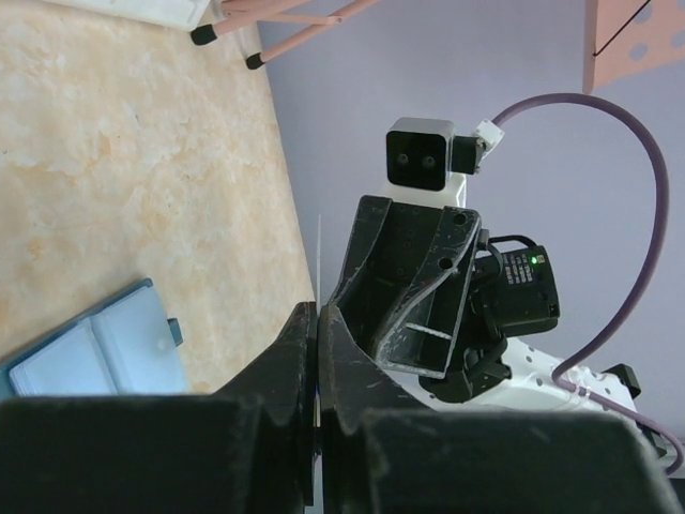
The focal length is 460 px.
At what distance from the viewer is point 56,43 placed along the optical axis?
1.072 feet

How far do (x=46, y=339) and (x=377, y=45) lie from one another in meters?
0.662

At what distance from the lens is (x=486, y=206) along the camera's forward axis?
778mm

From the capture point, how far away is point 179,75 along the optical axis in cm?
48.6

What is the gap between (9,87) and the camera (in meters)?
0.283

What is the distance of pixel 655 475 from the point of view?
0.103ft

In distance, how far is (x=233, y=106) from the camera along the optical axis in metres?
0.607

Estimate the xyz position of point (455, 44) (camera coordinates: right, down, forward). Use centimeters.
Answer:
(17.5, -33.1, 72.8)

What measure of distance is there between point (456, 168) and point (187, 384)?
0.285m

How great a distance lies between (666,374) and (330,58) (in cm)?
76.2

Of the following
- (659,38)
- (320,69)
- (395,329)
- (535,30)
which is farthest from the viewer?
(320,69)

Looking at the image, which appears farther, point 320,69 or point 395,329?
point 320,69

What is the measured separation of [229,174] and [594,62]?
446 mm

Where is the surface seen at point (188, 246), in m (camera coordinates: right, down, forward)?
(-0.155, -0.010, 0.456)

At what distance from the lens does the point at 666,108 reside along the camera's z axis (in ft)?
2.261

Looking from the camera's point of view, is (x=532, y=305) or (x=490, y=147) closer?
(x=490, y=147)

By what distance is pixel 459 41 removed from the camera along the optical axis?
72.6 centimetres

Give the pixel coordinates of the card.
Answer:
(319, 281)
